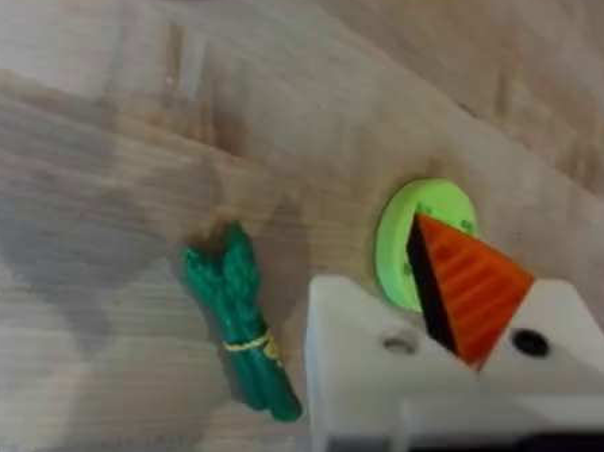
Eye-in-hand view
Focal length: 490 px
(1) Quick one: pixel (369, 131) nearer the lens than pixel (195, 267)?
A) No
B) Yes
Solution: A
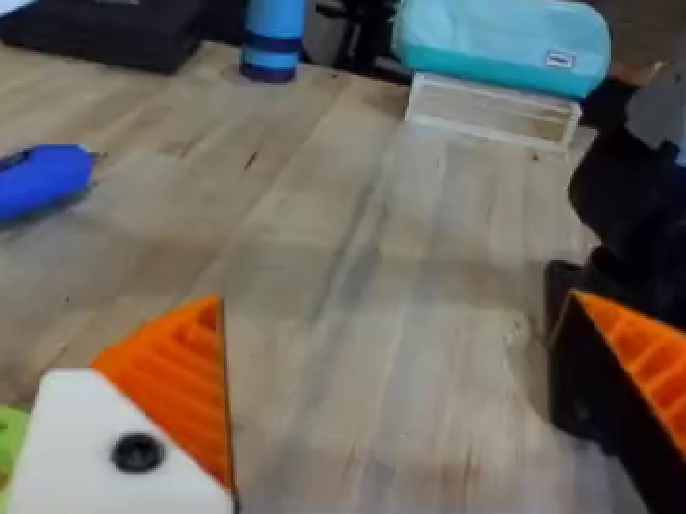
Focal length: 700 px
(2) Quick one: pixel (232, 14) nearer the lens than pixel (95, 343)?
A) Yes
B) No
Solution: B
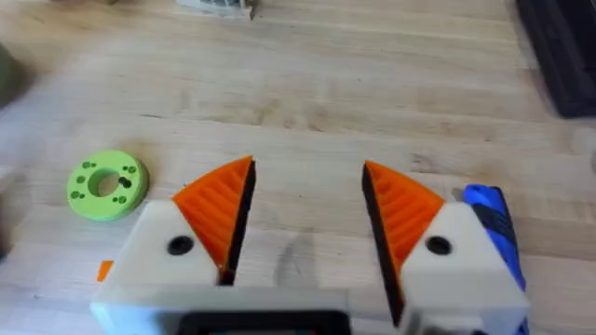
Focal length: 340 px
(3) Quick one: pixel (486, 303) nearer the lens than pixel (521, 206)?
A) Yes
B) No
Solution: A
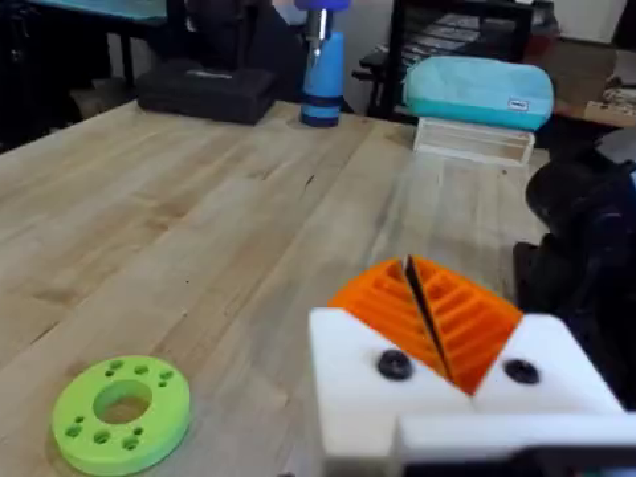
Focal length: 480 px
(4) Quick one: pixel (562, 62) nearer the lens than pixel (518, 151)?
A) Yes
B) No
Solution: B
